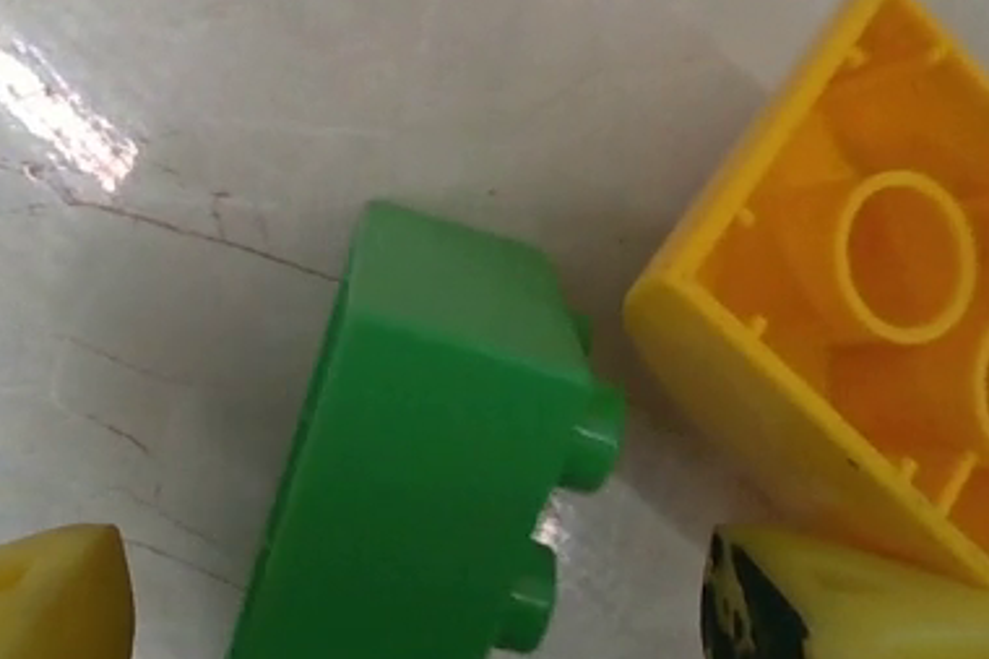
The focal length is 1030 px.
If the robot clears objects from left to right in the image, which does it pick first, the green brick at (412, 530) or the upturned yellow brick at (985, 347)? the green brick
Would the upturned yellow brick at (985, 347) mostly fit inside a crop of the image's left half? no
